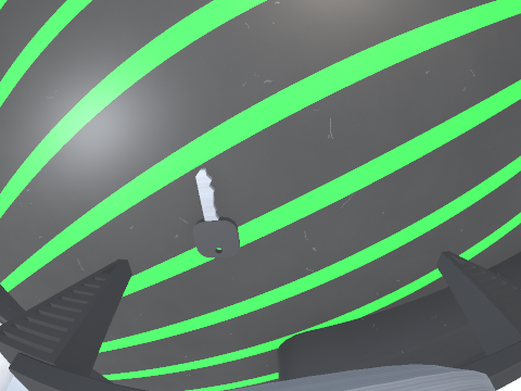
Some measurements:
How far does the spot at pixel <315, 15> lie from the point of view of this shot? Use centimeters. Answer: Maybe 10.3 centimeters.
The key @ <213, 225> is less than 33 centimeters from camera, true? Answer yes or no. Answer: Yes
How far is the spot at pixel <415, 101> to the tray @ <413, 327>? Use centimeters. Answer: About 14.9 centimeters, straight-line.
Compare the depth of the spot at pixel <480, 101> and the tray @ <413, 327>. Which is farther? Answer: Probably the tray @ <413, 327>.
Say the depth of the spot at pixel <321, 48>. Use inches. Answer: I'd estimate 4.3 inches.
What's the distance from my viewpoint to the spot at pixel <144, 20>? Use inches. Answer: 4.0 inches from the camera.
